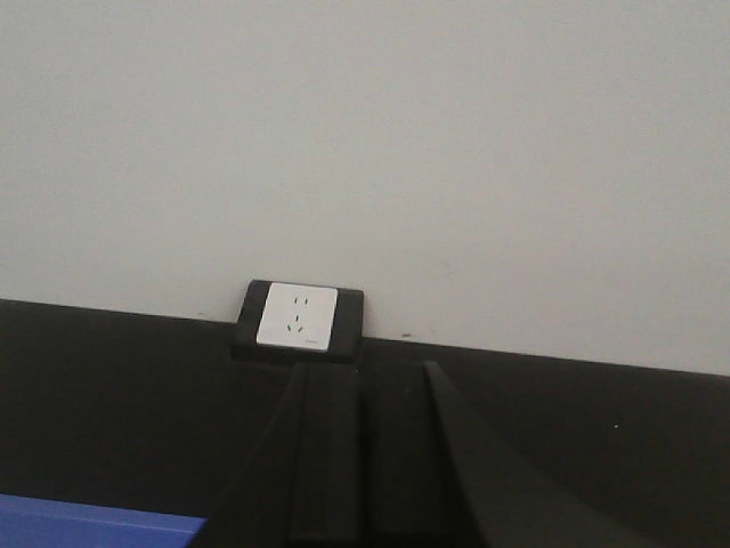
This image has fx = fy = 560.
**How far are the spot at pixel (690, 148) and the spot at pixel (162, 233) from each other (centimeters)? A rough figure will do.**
64 cm

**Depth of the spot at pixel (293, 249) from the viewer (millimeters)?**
719 mm

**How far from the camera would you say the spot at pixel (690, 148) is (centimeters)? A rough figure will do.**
63 cm

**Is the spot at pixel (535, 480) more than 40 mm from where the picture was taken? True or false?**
true

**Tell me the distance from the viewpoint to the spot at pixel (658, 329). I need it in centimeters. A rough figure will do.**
70 cm

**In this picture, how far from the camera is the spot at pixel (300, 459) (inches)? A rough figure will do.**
3 in

